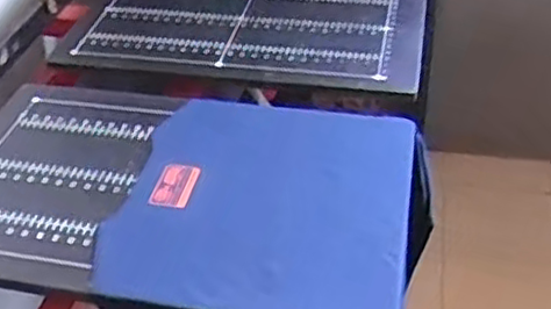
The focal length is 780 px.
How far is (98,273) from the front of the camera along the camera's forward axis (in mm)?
889

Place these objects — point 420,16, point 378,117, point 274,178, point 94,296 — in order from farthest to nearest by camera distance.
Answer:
point 420,16 > point 378,117 > point 274,178 > point 94,296

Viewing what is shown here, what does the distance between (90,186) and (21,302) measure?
18.4 centimetres

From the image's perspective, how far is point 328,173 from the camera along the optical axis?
1044 mm

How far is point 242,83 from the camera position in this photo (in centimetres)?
128.3

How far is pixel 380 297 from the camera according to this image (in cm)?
88.6

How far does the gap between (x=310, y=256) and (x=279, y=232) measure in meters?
0.048

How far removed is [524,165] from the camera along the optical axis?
104.48 inches

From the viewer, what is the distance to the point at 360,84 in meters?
1.262

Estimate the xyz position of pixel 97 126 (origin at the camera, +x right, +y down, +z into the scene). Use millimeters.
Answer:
(-266, -42, 1145)

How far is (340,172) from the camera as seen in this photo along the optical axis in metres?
1.051

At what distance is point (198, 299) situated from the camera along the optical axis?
33.84 inches

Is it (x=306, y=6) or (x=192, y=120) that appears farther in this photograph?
(x=306, y=6)

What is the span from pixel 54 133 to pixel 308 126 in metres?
0.375

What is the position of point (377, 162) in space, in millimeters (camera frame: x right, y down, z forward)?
(139, 10, 1093)

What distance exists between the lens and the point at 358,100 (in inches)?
47.80

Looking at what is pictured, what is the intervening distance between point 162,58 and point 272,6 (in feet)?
0.899

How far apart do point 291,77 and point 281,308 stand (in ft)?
1.671

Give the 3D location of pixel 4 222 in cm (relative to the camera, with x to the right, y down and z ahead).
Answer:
(-34.3, 8.6, 96.6)

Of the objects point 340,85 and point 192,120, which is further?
point 340,85

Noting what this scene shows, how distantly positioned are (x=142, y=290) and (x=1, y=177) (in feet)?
1.046

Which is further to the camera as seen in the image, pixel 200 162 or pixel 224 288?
pixel 200 162

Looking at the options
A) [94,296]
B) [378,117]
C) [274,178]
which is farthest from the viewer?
[378,117]
